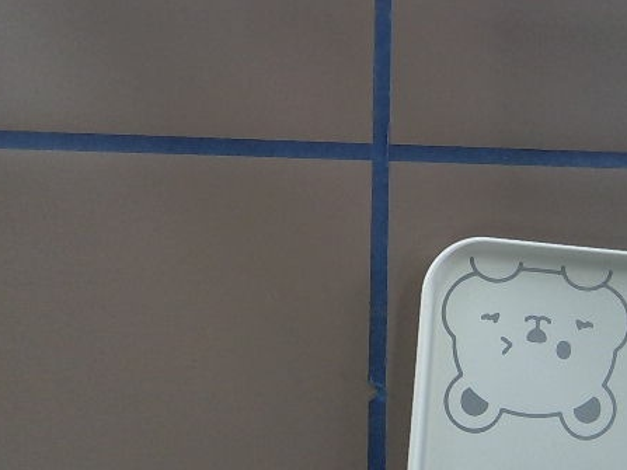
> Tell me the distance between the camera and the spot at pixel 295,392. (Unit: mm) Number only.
366
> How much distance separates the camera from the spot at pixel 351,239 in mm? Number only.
373
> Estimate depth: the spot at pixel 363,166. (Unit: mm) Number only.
376
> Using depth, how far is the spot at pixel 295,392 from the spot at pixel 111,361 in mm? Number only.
102
